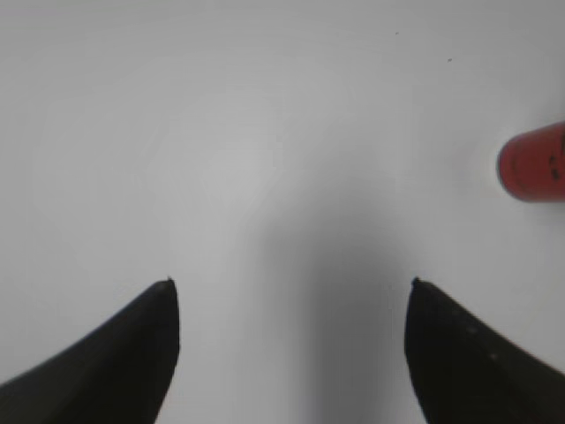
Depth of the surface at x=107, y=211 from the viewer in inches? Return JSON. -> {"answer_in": 14.1}
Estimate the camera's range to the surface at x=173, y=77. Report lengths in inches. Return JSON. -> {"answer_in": 14.2}
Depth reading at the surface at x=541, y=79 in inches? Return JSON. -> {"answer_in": 13.9}
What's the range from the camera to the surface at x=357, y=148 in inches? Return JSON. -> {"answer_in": 14.0}
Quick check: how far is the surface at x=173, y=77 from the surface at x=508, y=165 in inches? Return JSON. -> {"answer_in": 10.8}
